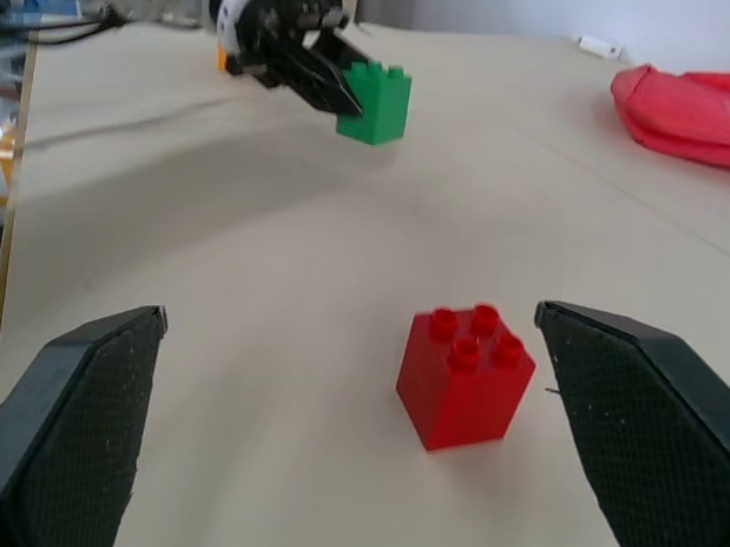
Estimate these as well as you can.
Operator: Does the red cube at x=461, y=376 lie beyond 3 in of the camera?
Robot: yep
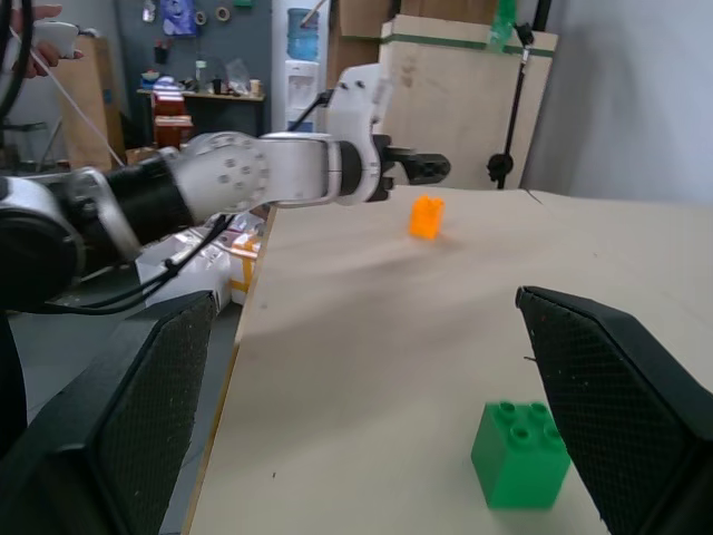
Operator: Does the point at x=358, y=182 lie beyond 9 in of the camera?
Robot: yep
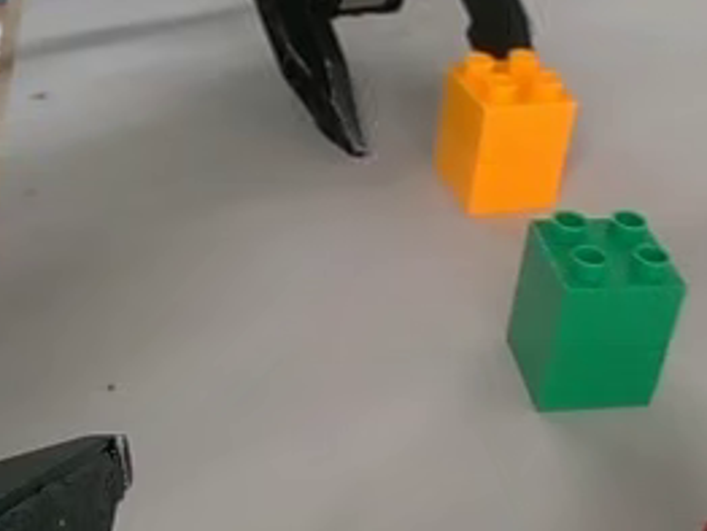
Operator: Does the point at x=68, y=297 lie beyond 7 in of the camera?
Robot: yep
